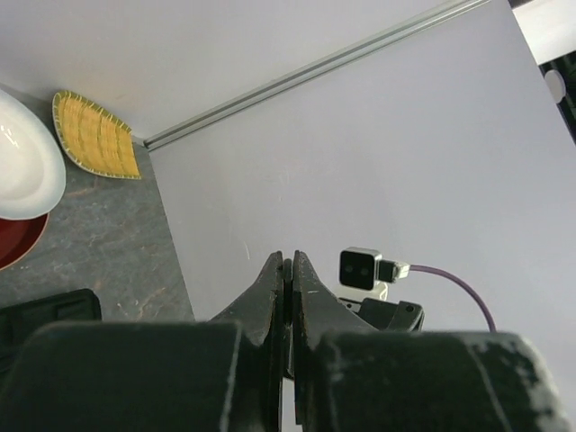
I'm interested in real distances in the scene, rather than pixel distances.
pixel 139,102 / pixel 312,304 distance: 32.2 inches
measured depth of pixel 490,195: 29.9 inches
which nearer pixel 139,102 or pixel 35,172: pixel 35,172
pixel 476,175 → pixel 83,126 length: 32.8 inches
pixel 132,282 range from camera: 27.8 inches
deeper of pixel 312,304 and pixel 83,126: pixel 83,126
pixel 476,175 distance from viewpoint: 30.3 inches
